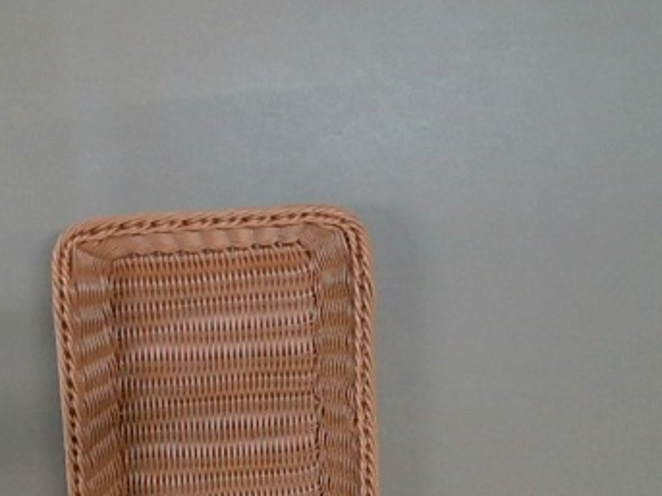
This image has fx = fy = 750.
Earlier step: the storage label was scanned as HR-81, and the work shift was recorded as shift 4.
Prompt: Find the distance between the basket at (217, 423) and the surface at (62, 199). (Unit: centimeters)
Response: 22.9 cm

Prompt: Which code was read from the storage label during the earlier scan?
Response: The code was HR-81.

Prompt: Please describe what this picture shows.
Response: The picture shows part of an empty, brown woven basket with a braided rim resting on a plain grey surface.

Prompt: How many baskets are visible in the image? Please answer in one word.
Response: One

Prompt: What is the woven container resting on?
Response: The woven basket is resting on a plain grey surface.

